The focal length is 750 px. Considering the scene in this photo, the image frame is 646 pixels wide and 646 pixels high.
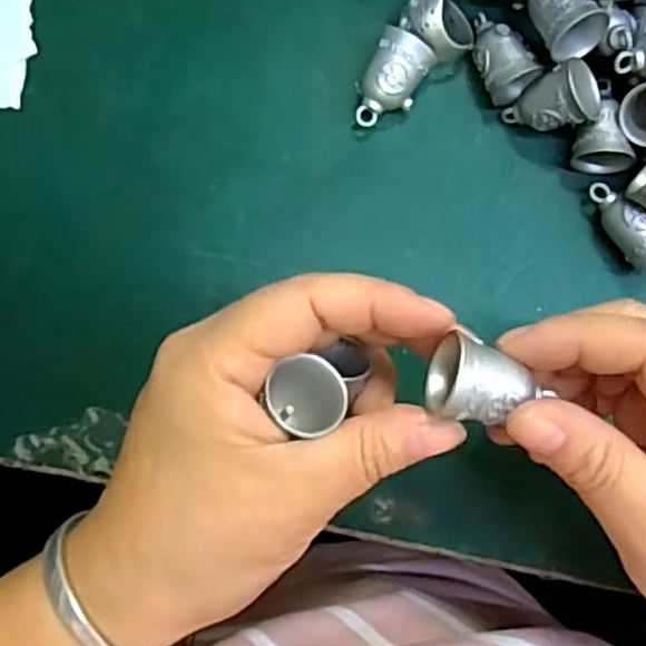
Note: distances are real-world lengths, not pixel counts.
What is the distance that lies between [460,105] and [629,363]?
14.1cm

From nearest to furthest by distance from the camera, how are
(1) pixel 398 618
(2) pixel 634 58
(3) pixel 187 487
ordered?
(3) pixel 187 487 → (2) pixel 634 58 → (1) pixel 398 618

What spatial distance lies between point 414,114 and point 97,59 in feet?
0.416

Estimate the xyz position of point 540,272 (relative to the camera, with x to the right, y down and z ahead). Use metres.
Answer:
(0.087, -0.020, 0.293)

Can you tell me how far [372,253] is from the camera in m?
0.293

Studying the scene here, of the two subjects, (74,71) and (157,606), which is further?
(74,71)

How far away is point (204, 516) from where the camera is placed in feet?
0.666

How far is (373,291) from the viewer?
0.212 meters

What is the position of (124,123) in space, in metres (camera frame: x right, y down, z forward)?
(-0.077, -0.079, 0.295)

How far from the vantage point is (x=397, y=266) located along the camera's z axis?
292 millimetres

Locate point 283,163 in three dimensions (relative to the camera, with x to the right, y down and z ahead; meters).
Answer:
(-0.015, -0.063, 0.293)

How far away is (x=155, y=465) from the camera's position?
20.8 centimetres

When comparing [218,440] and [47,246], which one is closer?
[218,440]

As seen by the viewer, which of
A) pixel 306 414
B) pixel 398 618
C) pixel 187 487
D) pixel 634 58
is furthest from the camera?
pixel 398 618

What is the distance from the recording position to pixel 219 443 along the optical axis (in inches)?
8.09

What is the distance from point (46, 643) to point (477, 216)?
0.198 metres

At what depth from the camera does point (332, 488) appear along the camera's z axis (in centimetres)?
21.0

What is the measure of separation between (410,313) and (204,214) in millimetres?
115

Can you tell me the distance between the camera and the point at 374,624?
28.4 cm

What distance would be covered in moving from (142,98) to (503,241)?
6.05 inches

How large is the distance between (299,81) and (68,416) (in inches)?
6.03

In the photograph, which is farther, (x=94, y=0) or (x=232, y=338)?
(x=94, y=0)

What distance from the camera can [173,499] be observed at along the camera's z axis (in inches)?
8.03
